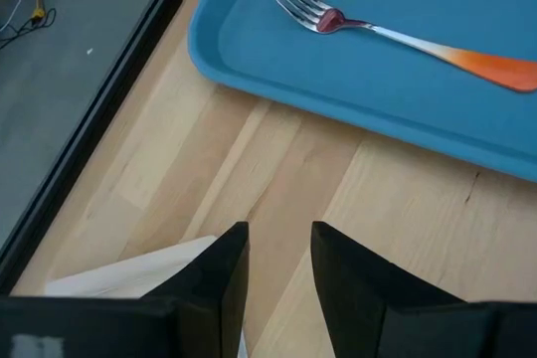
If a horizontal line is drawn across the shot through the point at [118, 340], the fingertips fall above it.
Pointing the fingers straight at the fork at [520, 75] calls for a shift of 6.4 in right and 2.0 in up.
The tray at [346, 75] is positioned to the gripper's right.
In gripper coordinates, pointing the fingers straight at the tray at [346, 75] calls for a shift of 2.6 in right and 1.9 in up.
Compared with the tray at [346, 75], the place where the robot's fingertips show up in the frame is lower.
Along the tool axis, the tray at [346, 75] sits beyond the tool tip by 6.7 in.
